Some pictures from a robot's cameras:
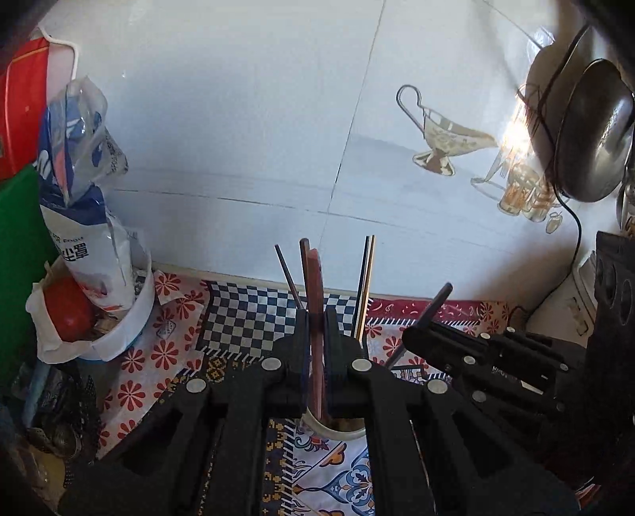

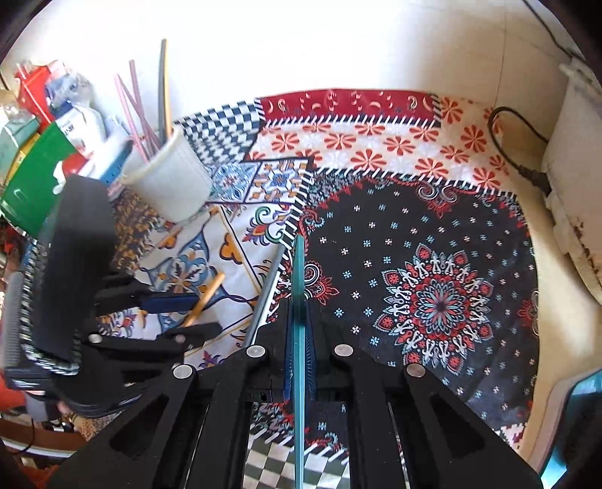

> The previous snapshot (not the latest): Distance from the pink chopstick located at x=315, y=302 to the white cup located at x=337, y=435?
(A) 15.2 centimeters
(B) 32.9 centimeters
A
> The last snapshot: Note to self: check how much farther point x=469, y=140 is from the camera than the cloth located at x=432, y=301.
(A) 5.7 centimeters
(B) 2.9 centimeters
A
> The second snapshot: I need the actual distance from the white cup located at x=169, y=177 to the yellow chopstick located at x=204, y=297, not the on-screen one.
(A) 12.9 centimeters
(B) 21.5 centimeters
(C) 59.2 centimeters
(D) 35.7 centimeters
A
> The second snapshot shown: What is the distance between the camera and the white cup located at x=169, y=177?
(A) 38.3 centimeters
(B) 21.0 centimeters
B
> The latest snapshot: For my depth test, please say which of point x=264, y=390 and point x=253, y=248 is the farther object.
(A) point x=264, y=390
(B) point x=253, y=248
B
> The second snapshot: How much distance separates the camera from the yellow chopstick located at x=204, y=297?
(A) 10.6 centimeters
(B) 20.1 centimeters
B
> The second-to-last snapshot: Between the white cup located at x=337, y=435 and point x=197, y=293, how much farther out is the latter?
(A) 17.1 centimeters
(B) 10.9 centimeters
A
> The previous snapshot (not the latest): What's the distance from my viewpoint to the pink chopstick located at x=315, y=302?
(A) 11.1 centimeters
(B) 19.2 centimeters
A
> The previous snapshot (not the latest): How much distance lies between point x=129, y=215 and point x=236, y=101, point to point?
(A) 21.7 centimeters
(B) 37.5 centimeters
A
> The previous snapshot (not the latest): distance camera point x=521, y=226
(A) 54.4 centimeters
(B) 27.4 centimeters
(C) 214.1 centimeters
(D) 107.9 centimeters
B
